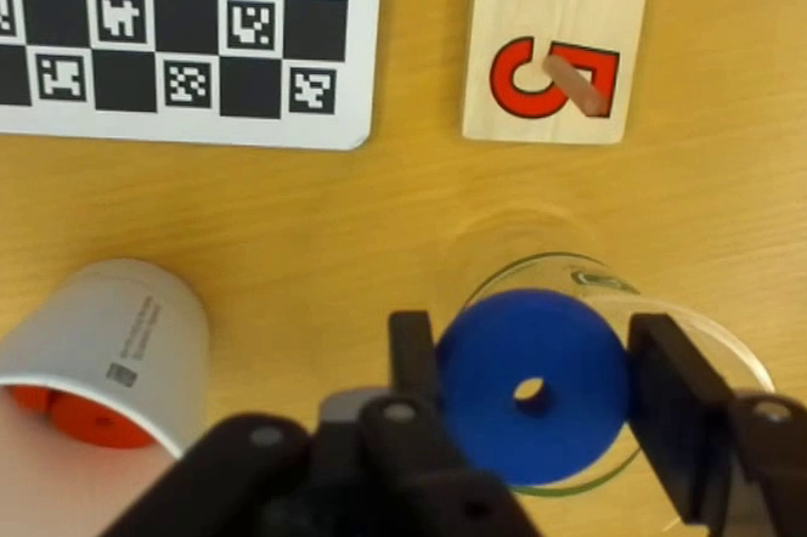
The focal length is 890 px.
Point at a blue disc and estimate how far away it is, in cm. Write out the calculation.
Pixel: (528, 335)
Endpoints: (526, 289), (542, 484)
Apparent size = sqrt((542 - 526)**2 + (484 - 289)**2) = 196 px
Physical size ~ 3.6 cm
Depth = focal length * physical size / apparent size = 890 * 3.6 / 196 = 16.3 cm
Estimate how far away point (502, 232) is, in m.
0.32
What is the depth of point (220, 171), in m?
0.31
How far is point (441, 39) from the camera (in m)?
0.29
